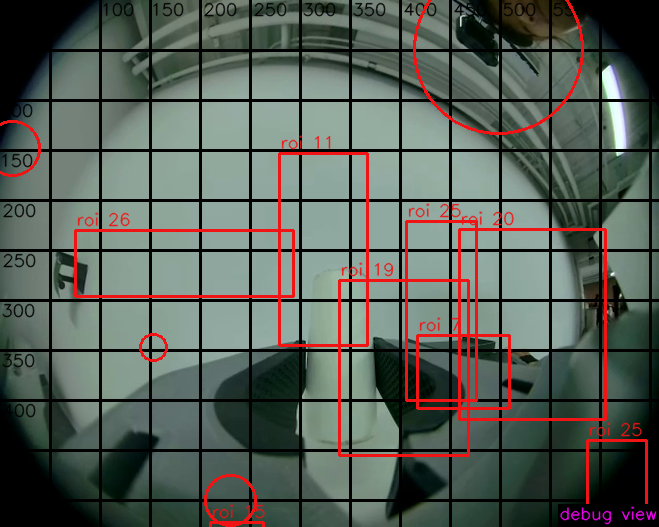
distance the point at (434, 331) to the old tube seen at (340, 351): 11.5 inches
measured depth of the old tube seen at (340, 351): 3.8 inches
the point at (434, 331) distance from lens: 11.0 inches
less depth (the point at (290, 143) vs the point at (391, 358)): the point at (391, 358)
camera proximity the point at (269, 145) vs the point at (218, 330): the point at (218, 330)
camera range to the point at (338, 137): 14.8 inches
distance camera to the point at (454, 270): 12.5 inches
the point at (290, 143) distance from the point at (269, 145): 2.2 inches
